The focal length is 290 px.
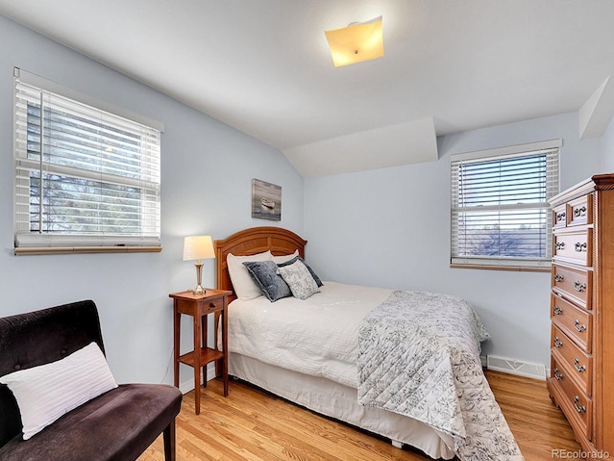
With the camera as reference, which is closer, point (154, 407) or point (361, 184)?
point (154, 407)

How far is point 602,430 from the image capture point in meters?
1.48

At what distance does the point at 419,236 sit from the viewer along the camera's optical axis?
11.1 ft

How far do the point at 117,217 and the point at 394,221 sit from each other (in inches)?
113

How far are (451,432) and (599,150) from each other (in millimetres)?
2882

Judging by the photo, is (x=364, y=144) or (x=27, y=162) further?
(x=364, y=144)

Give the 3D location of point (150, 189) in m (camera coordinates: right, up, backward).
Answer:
(-1.25, 0.33, -2.27)

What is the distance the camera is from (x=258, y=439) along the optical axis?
73.1 inches

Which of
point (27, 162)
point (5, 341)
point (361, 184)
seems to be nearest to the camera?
point (5, 341)

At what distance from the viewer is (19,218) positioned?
1592 mm

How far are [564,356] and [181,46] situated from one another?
10.6ft

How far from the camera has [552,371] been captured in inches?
90.1

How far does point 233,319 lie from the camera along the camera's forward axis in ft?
8.44

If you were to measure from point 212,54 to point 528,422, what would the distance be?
3.32 meters

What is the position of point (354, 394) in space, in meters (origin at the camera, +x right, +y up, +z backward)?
(0.32, -1.13, -1.97)

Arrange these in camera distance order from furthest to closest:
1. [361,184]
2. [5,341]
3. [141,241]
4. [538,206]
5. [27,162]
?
[361,184] → [538,206] → [141,241] → [27,162] → [5,341]

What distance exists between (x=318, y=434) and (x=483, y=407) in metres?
1.04

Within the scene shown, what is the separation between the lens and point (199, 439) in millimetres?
1851

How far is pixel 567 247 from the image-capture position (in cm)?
194

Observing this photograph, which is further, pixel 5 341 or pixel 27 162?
pixel 27 162

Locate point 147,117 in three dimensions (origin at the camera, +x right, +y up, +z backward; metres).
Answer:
(-1.24, 0.88, -2.22)

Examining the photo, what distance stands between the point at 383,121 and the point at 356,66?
1033 millimetres

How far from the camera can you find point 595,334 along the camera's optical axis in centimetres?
154
